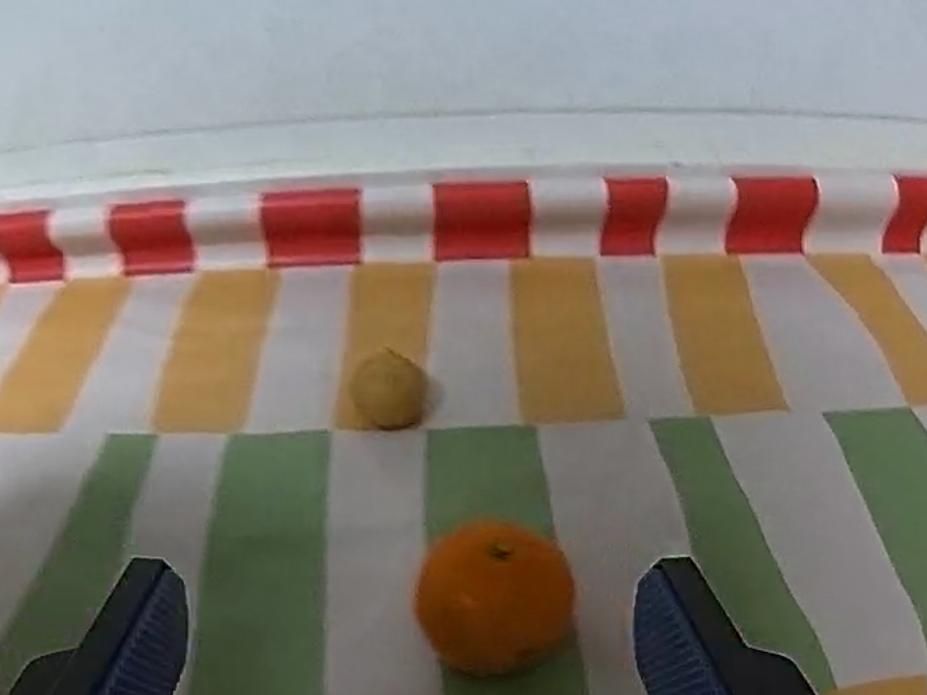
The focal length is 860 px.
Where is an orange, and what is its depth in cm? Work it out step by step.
Position in the image: (493, 598)
Opposite edges: (412, 598), (575, 598)
Span in the image = 575 - 412 = 163 px
True span ≈ 4.3 cm
Depth = focal length * true span / span in the image = 860 * 4.3 / 163 = 22.7 cm
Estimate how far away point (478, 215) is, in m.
0.375
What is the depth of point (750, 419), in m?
0.297
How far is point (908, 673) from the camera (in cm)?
20.5
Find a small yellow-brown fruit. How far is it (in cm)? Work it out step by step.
Position in the image: (388, 388)
Opposite edges: (344, 390), (430, 390)
Span in the image = 430 - 344 = 86 px
True span ≈ 3.1 cm
Depth = focal length * true span / span in the image = 860 * 3.1 / 86 = 31.0 cm
